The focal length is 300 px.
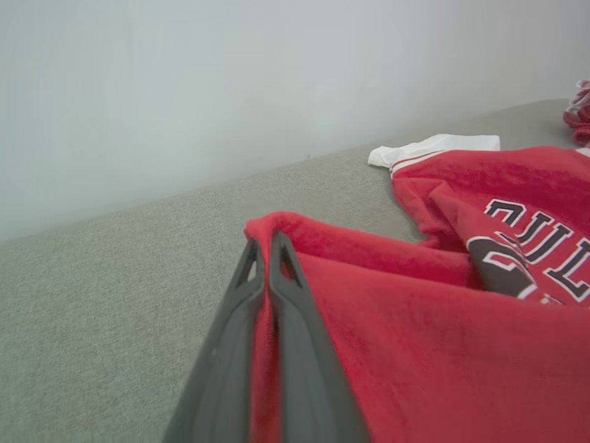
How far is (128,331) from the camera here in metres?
0.170

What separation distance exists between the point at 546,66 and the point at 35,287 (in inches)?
37.33

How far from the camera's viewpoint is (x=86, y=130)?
0.322 meters

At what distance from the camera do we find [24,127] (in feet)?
0.950

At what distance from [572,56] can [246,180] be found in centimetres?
83.5

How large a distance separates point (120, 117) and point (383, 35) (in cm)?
38.4

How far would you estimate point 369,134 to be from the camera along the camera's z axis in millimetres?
548

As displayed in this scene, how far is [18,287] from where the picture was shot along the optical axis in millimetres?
192

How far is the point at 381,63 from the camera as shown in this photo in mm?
470

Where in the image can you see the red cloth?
[423, 344]

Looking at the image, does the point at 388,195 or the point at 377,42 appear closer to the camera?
the point at 388,195

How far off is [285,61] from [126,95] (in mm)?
207

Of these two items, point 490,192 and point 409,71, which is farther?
point 409,71

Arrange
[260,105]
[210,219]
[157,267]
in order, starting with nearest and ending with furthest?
1. [157,267]
2. [210,219]
3. [260,105]

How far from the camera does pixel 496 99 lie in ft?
2.152

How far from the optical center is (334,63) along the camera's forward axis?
1.411 feet

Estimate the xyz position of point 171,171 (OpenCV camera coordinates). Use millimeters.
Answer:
(-175, -70, 406)

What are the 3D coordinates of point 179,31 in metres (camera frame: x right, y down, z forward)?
(-0.128, -0.213, 0.313)
